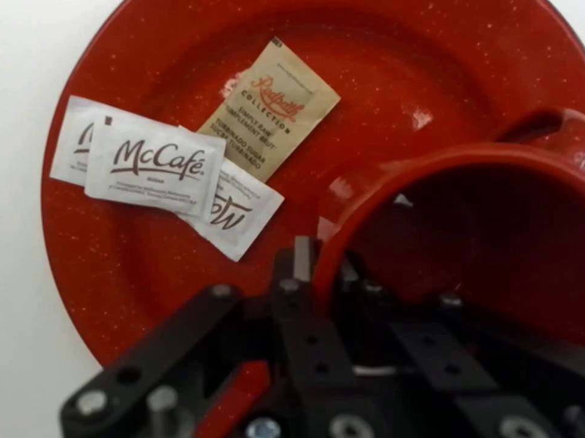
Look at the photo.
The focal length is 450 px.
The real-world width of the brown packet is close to 5.7 cm.
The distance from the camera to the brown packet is 21.7 cm.
